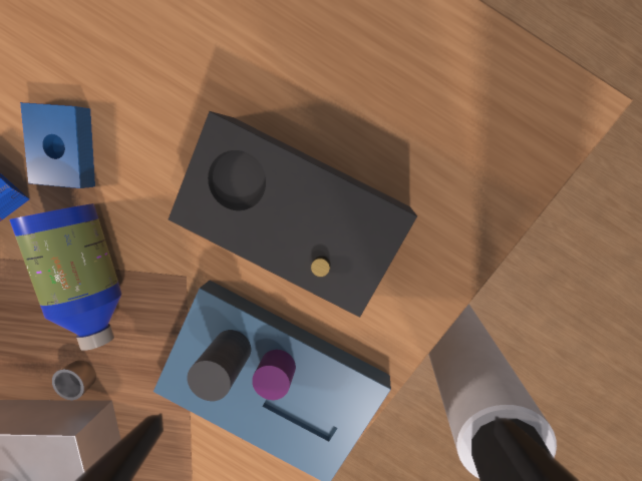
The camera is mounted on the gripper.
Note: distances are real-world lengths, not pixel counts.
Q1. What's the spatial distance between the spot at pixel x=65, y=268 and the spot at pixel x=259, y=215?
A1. 180 millimetres.

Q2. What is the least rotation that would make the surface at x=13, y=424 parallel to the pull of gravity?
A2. 0°.

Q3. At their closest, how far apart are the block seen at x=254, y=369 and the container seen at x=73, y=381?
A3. 80 millimetres.

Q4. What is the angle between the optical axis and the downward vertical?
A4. 15°.

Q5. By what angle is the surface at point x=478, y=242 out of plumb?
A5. 90°.

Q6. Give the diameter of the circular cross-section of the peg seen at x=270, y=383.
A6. 34 millimetres.

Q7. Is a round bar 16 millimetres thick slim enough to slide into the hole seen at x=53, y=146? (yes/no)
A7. Yes.

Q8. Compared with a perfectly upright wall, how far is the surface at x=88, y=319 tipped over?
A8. 37°.

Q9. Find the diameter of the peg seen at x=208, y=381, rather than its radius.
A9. 37 millimetres.

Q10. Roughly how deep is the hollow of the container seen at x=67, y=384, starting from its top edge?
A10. 19 millimetres.

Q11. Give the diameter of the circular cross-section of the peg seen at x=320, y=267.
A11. 14 millimetres.

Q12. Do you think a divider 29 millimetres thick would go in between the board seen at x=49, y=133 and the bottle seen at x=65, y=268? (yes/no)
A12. No.

